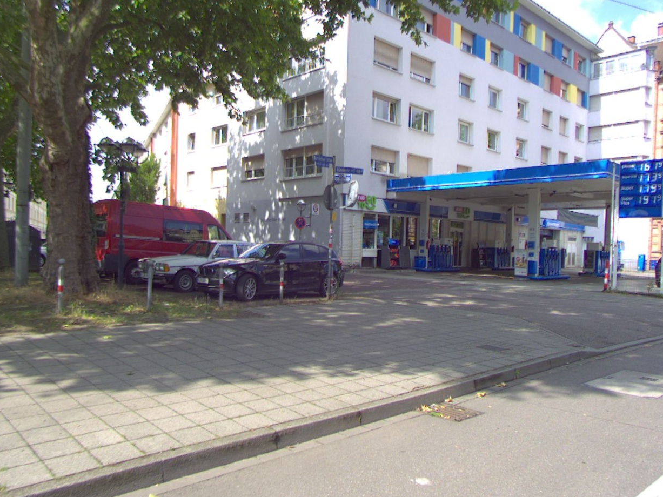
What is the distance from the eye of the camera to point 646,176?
60.5 feet

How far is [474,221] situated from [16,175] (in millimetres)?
28928

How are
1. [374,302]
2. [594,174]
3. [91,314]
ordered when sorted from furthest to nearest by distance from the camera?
[594,174] > [374,302] > [91,314]

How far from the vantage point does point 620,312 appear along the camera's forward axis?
1349 cm

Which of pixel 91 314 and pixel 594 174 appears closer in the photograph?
pixel 91 314

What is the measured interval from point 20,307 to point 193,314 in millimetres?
2954

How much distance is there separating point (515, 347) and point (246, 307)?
527 cm

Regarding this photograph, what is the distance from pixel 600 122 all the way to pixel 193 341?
50.2 meters

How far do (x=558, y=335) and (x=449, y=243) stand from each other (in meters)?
23.2

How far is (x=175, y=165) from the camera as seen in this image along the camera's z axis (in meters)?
41.5

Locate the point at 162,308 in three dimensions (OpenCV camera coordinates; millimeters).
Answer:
(-3117, 1054, 9635)

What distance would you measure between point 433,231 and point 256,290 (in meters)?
21.9

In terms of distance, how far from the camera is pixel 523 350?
27.1ft

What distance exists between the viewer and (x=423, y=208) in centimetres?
3149

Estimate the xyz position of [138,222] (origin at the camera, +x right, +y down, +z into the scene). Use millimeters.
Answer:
(-5862, -750, 15874)

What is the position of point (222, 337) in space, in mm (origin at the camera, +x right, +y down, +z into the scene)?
(-1570, 1241, 7614)

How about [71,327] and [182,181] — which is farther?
[182,181]

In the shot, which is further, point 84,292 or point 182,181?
point 182,181

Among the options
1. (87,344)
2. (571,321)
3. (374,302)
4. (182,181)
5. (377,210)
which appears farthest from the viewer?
(182,181)

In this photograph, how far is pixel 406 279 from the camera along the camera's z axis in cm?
2391

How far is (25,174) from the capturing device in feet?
44.3

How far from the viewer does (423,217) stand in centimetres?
3147

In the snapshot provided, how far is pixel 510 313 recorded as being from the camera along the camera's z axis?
12319mm
